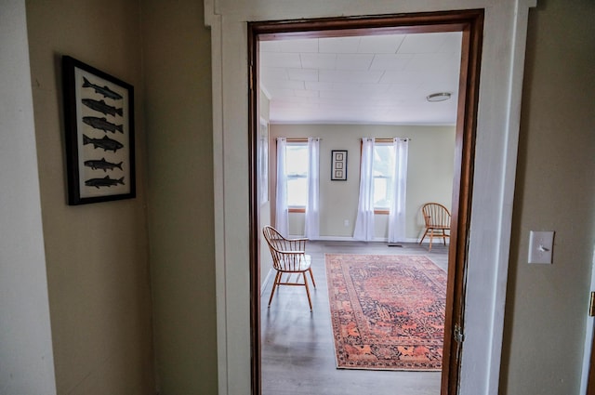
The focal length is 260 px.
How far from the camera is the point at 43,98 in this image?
0.65 m

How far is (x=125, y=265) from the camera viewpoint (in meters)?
0.95

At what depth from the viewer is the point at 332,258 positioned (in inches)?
168

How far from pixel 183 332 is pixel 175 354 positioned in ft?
0.36

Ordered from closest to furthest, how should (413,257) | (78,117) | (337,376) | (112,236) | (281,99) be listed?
(78,117), (112,236), (337,376), (281,99), (413,257)

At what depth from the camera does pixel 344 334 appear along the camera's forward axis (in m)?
2.29

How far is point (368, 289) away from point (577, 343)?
2.34 m

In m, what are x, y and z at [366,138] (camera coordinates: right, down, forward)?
(1.37, -1.16, 5.04)

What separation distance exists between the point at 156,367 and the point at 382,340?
1819 mm

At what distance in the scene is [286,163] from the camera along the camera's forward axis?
5176 mm

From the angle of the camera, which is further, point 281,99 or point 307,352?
point 281,99

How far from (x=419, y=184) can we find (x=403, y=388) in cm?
414

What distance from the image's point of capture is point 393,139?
16.5ft

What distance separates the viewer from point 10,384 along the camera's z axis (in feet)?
2.37

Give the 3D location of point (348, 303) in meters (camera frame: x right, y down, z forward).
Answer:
(0.56, 1.18, 2.83)

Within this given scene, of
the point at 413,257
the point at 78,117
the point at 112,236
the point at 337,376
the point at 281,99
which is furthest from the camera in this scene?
the point at 413,257

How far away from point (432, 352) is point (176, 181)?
2323mm

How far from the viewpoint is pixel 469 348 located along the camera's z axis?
93cm

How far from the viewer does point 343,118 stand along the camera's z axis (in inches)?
179

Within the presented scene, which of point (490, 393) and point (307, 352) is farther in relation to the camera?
point (307, 352)

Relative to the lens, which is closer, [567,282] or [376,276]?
[567,282]

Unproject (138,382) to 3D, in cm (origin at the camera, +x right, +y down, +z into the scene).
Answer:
(-63, 73, 101)

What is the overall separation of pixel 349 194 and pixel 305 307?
293cm
